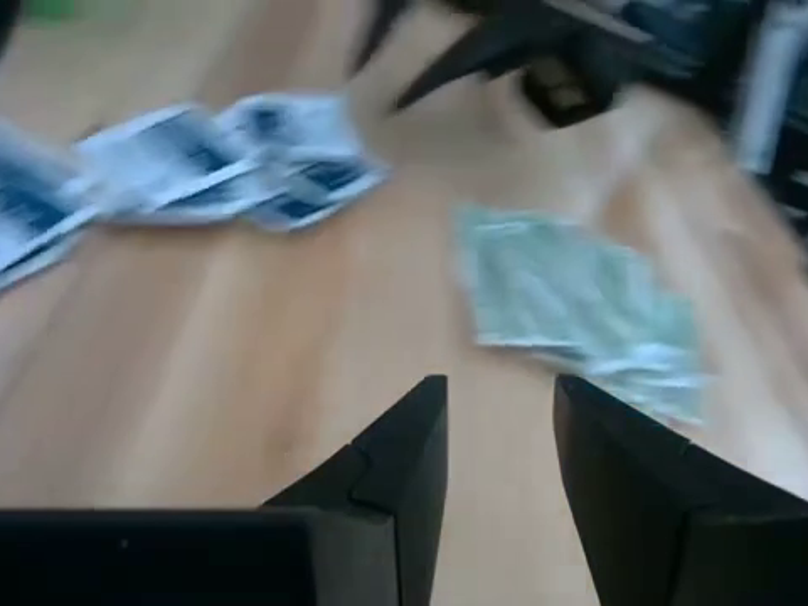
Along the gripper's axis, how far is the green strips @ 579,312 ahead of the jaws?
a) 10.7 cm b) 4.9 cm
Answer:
a) 10.7 cm
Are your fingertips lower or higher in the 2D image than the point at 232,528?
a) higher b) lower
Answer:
a) higher
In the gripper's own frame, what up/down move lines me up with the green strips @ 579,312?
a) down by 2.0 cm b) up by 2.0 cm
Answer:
a) down by 2.0 cm
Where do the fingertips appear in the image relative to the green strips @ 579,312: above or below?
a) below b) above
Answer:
a) below
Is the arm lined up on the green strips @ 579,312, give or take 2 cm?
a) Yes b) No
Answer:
b) No
